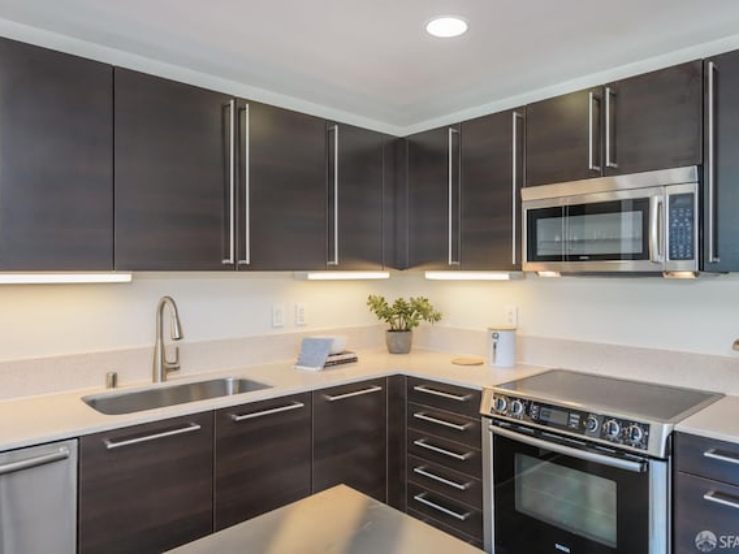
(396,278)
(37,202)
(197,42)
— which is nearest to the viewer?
(37,202)

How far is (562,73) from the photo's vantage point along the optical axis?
2507 mm

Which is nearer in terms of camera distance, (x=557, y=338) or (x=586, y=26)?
(x=586, y=26)

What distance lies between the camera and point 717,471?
5.48ft

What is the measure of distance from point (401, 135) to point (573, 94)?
50.3 inches

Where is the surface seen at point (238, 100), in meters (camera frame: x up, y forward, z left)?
(0.78, 2.32, 0.58)

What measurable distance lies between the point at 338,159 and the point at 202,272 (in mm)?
904

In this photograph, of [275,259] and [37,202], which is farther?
[275,259]

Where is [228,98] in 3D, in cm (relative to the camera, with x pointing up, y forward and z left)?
(79, 230, 62)

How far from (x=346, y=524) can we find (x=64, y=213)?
148 centimetres

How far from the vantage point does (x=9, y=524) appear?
1.57 meters

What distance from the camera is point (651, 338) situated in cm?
240

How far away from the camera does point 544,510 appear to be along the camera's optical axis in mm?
2107

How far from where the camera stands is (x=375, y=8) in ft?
6.14

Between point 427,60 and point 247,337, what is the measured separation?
5.33ft

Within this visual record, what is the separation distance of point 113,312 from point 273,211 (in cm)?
84

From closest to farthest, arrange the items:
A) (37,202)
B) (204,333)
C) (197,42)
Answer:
(37,202)
(197,42)
(204,333)

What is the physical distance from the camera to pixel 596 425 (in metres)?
1.93

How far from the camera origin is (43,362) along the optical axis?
2114 millimetres

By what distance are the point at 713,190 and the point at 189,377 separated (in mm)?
2317

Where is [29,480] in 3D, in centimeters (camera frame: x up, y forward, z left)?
(-62, 160, 104)

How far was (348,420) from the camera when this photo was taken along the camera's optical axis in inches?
96.3

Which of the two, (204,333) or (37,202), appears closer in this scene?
(37,202)
